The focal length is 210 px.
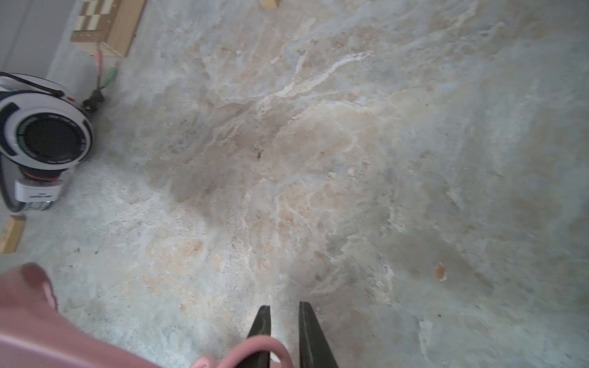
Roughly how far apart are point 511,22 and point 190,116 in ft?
1.000

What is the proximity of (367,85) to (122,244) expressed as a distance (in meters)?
0.340

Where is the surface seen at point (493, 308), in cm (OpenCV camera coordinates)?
(13.4, 6.5, 13.2)

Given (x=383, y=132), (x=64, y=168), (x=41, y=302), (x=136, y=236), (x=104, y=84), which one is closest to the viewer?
(x=41, y=302)

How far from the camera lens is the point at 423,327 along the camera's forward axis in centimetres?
14.3

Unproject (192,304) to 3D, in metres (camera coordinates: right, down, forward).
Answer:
(-0.096, 0.105, 0.219)

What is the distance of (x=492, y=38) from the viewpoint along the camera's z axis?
6.04 inches

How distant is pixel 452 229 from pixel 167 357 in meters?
0.291

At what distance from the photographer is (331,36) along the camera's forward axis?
20.4 centimetres

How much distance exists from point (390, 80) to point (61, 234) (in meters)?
0.505

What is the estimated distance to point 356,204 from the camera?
0.172 metres

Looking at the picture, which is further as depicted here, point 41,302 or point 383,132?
point 383,132

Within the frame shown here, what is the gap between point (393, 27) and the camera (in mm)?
182

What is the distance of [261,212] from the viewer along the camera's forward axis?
20.4 cm

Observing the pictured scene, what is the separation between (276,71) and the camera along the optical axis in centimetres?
22.3

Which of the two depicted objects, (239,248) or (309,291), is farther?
(239,248)

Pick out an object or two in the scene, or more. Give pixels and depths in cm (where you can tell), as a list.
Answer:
- pink cord [255,349]
- chessboard [105,28]: 31.7 cm
- white headphones [44,136]: 27.7 cm

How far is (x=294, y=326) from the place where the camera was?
0.578 feet
